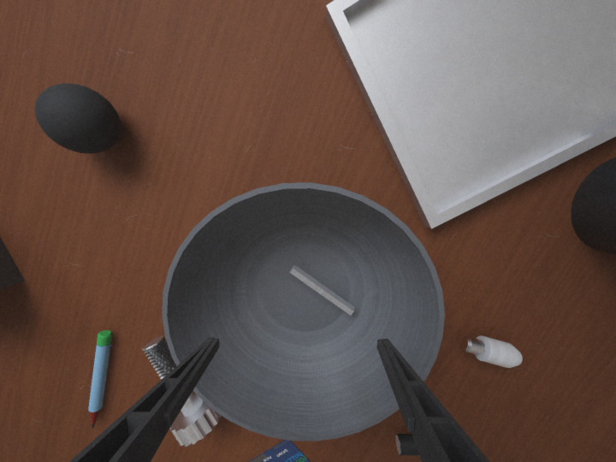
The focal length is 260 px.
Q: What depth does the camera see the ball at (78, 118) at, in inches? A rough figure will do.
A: 6 in
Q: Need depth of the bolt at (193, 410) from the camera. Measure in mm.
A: 196 mm
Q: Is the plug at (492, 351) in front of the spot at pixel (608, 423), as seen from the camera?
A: Yes
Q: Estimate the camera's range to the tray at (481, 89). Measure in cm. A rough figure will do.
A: 17 cm
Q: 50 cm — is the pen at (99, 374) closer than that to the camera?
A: Yes
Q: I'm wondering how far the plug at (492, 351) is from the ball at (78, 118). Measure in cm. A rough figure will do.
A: 31 cm
